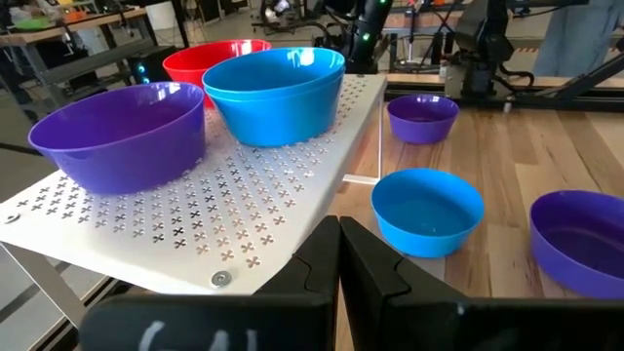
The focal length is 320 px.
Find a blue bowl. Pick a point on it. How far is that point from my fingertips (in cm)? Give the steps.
Where the fingertips would meet: pixel (343, 233), depth ≈ 11.0 cm
Blue bowl: pixel (427, 204), depth ≈ 40.6 cm
Forward = object depth - fingertip depth = 40.6 - 11.0 = 29.6 cm
Right of the fingertips ≈ 13.6 cm
Down from the fingertips ≈ 1.4 cm
Distance = √(forward² + right² + down²) = √(29.6² + 13.6² + 1.4²) = 32.6 cm
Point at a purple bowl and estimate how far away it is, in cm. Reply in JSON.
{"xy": [577, 217], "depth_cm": 34.8}
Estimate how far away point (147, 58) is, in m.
2.839
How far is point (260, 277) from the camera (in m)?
0.163
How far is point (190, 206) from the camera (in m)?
0.216
